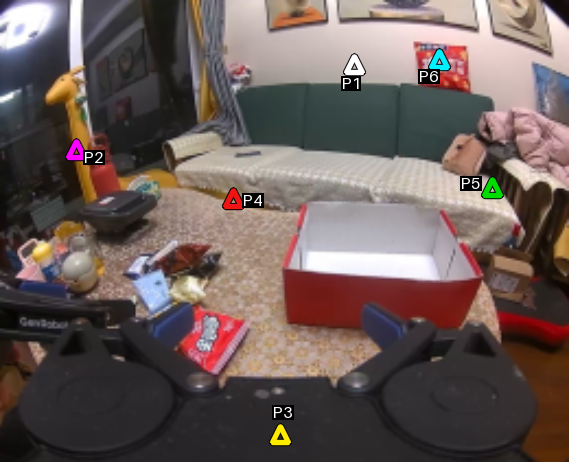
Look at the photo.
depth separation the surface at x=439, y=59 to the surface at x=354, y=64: 36.0cm.
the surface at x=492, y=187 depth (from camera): 95.1cm.
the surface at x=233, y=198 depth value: 147.9cm.
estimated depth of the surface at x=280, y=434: 4.1cm.
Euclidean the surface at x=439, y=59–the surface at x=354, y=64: 59.5cm.
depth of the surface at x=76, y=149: 103.1cm.
